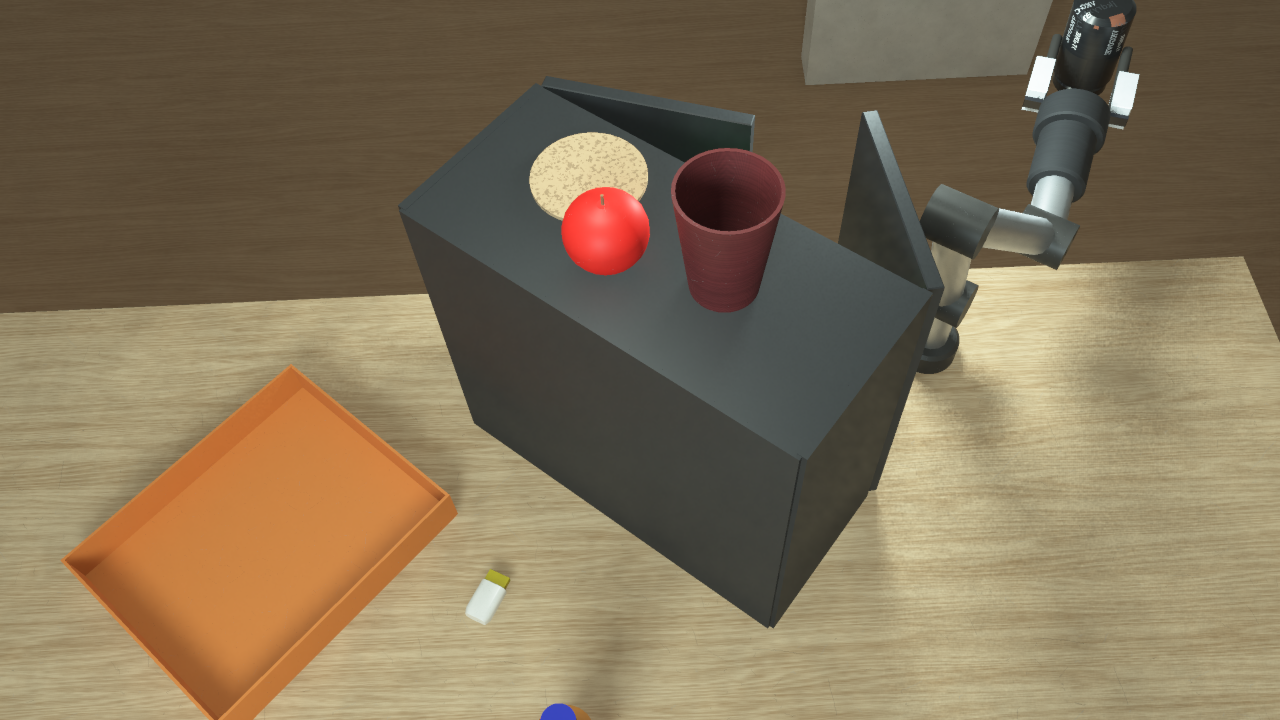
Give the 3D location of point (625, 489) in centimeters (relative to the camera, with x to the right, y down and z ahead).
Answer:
(-1.4, 12.8, 104.5)

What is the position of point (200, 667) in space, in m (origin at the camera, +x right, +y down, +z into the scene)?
(-0.446, 0.312, 1.072)

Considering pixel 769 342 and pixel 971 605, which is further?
pixel 971 605

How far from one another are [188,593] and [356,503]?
19.3 cm

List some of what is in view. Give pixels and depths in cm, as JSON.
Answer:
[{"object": "coaster", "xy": [585, 170], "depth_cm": 91.4}, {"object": "jar", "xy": [1092, 43], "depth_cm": 121.6}]

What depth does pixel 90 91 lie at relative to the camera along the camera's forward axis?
2.92 metres

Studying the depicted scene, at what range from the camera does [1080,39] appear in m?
1.22

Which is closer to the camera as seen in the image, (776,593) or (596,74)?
(776,593)

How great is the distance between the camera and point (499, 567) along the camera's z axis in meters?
1.12

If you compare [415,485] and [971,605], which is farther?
[415,485]

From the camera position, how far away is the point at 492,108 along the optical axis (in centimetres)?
282.1

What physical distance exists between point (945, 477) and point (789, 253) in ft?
1.38

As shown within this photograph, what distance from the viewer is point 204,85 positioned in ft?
9.56

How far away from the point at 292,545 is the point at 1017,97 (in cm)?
229.8

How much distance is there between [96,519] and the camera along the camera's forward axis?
1169 mm

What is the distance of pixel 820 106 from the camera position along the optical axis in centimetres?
277.5

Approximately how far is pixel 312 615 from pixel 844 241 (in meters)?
0.67

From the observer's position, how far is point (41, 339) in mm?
1306
